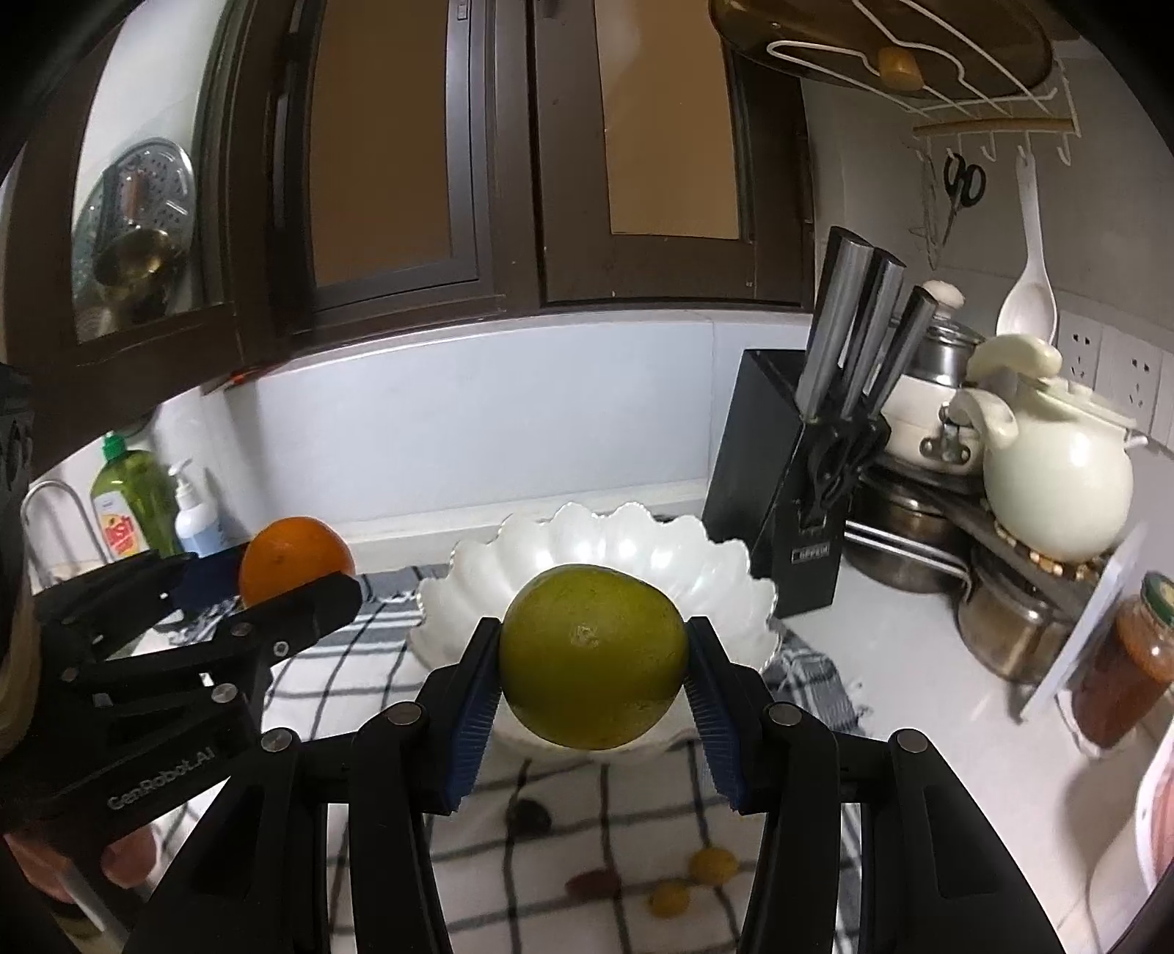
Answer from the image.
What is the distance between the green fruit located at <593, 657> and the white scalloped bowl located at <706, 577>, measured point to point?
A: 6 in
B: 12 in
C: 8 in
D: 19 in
B
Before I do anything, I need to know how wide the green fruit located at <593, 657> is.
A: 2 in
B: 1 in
A
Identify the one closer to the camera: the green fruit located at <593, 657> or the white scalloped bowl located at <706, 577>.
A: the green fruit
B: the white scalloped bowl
A
